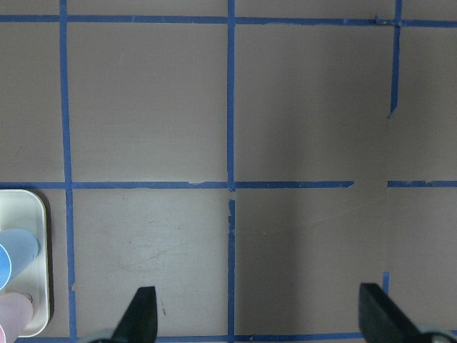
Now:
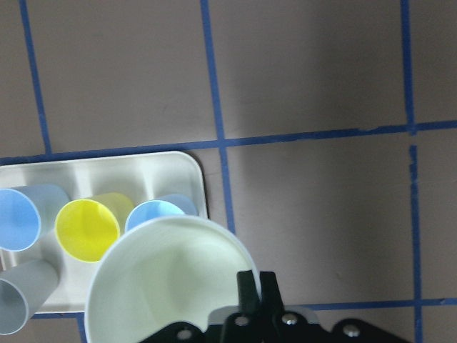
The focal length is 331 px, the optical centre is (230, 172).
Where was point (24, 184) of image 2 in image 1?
out of view
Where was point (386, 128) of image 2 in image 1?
[210, 184]
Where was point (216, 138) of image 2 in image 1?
[63, 180]
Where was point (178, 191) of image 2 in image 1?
[24, 226]
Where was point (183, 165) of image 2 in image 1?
[28, 202]
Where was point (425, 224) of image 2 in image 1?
[241, 268]
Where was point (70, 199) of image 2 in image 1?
out of view
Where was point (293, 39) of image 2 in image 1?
[136, 103]
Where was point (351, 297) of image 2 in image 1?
[177, 331]
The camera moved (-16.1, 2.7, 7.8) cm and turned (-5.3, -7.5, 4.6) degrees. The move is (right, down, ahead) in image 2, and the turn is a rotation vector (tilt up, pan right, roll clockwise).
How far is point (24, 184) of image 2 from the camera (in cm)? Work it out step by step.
Match in image 1: out of view, so can't triangulate
Depth ≈ 46.2 cm
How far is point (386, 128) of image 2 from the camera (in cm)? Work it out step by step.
Match in image 1: (210, 184)
Lens distortion: small
Without the rotation = (210, 184) rotated by (5.3, 7.5, -4.6) degrees = (253, 153)
Disparity in x = 253 − 386 = -133 px
Pixels from centre = 253 − 230 = 23 px
Depth = (focal length × move right − pixels from centre × move ahead) ÷ disparity = (331 × (-16.1) − 23 × 7.8) ÷ (-133) = (-5329.1 − 179.4) ÷ (-133) = -5508.5 ÷ (-133) = 41.4 cm
